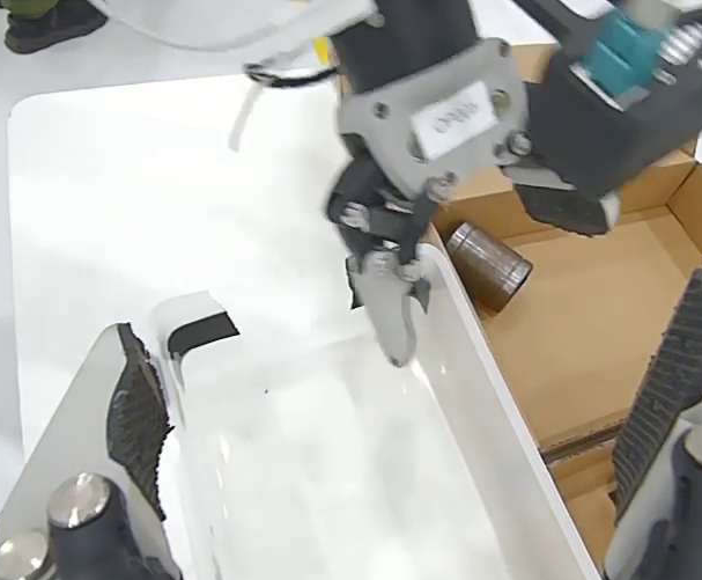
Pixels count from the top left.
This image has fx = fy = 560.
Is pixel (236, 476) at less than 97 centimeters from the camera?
yes
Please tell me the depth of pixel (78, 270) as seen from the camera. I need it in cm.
about 47.6 centimeters
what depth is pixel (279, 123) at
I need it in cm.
about 58.0 centimeters
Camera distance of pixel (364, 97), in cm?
about 20.5 centimeters
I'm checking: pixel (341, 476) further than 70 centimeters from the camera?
no
